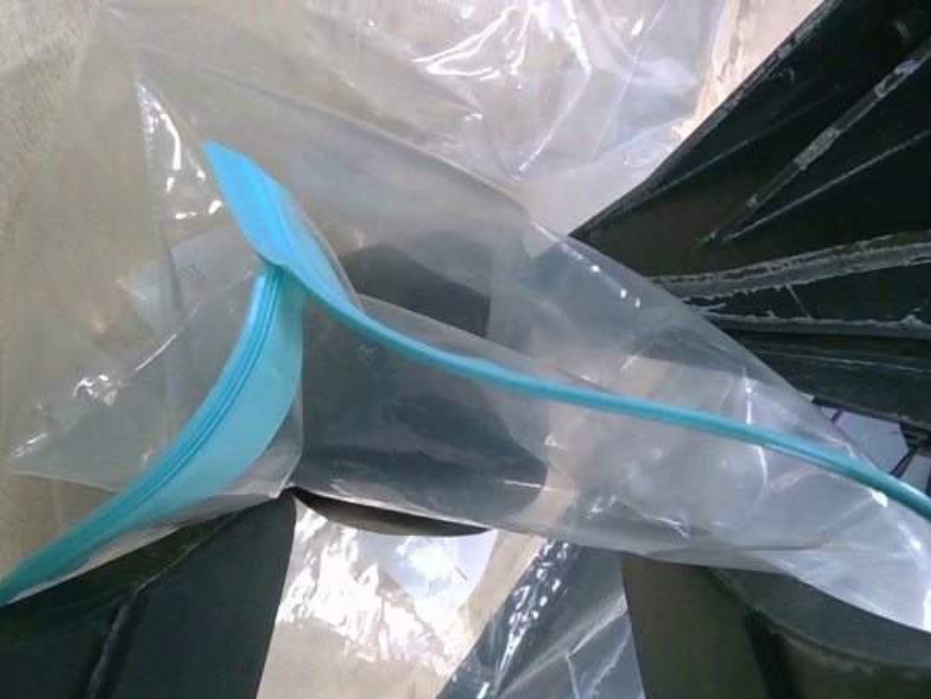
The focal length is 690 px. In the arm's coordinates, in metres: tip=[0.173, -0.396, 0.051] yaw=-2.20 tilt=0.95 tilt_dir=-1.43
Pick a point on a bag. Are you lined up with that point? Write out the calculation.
Bag: at (510, 408)
Spot straight below the gripper: (343, 449)
Offset right in the image: about -0.034 m, ignoring height (the point only appears right of the landing spot because of the viewpoint)
Offset up in the image: about 0.036 m
Image right, in the arm's axes = (cos(yaw), sin(yaw)) = (cos(-2.20), sin(-2.20)) = (-0.589, -0.808)
Image up, in the arm's axes = (-sin(yaw), cos(yaw)) = (0.808, -0.589)
Move = offset right * image right + offset up * image up = -0.034 * (-0.589, -0.808) + 0.036 * (0.808, -0.589) = (0.049, 0.006) m
Target = tip + move = (0.173, -0.396) + (0.049, 0.006) = (0.222, -0.390) m
Length of the move = sqrt(0.049^2 + 0.006^2) = 0.049 m
Lined up (within 0.02 m)? 0.049 >= 0.02, so no
